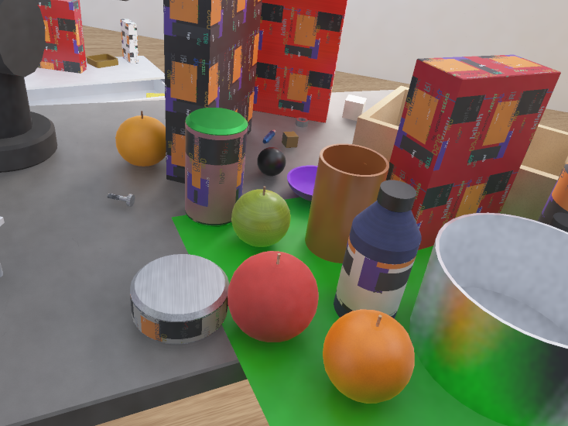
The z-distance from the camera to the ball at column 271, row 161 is 639 mm.
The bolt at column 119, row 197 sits 562 mm from the camera.
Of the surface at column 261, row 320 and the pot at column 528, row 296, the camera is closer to the surface at column 261, row 320.
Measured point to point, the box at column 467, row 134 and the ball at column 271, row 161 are 256 mm apart.
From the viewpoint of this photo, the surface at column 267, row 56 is 802 mm away.
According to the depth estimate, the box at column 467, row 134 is 484 mm from the camera.
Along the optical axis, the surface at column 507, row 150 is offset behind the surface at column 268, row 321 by 157 mm.
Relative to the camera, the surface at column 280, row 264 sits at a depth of 395 mm.
